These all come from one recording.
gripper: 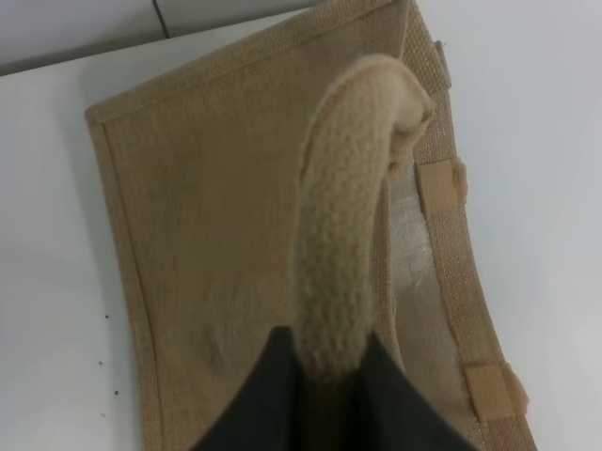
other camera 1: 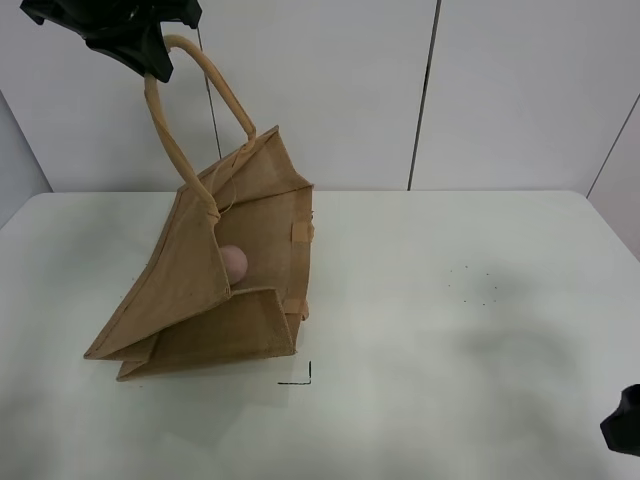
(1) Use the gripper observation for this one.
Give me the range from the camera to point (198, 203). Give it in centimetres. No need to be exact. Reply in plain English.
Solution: 38 centimetres or so.
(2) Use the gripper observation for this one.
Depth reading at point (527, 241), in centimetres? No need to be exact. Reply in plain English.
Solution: 35 centimetres from the camera.
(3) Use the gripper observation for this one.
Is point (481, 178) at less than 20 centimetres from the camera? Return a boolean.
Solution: False
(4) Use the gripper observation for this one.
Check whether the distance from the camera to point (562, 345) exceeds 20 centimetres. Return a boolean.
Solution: True
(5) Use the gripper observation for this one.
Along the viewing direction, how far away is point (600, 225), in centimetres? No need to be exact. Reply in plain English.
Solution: 36 centimetres, roughly.
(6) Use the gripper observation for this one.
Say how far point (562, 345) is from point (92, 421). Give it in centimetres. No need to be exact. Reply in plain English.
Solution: Just about 33 centimetres.
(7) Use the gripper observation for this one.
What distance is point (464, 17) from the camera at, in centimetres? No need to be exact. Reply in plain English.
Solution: It's roughly 37 centimetres from the lens.
